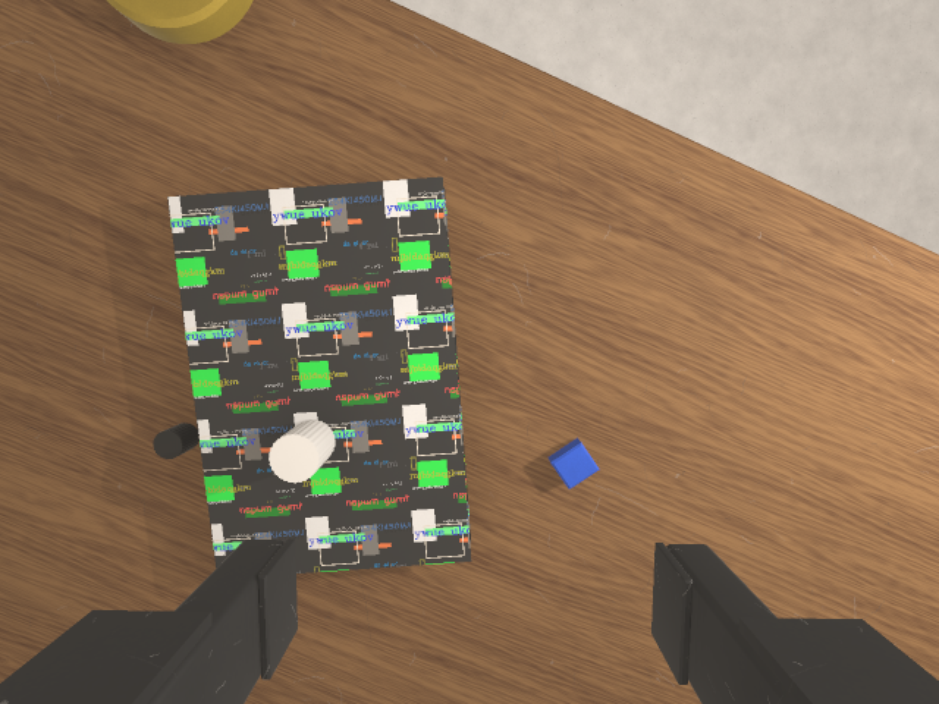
Please estimate the fingertips' distance from the cap at 301,451. Use mm. Format: JSON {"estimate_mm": 160}
What is the fingertip distance to the book at 332,354 (mm)? Format: JSON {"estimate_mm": 187}
how far forward along the gripper's pointing direction is the block at 572,464 relative to the finger tips
Use mm. Format: JSON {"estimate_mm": 179}
Hey, is the cap at 176,440 within 600 mm of your fingertips right now? Format: JSON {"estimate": true}
How far laterally do the gripper fingers have to travel to be aligned with the block at 572,464 (mm)? Format: JSON Use signs: + is right. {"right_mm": 59}
Tell me which way, left or right, the TCP should go for the spot at 267,493. Format: JSON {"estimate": "left"}
